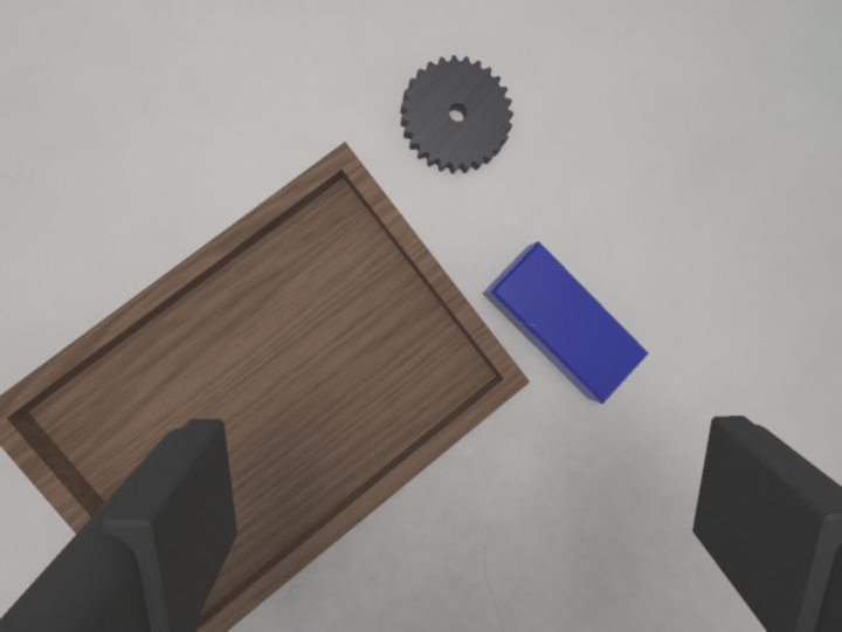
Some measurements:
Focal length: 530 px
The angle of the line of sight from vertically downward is 6°.
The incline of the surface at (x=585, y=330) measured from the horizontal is 0°.
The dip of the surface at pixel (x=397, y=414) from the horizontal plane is 0°.
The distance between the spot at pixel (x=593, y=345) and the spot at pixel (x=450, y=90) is 10 cm.
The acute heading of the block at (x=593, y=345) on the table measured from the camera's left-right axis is 44°.
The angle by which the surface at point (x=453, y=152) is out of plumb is 90°.
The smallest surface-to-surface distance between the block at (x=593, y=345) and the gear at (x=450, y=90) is 3 cm.
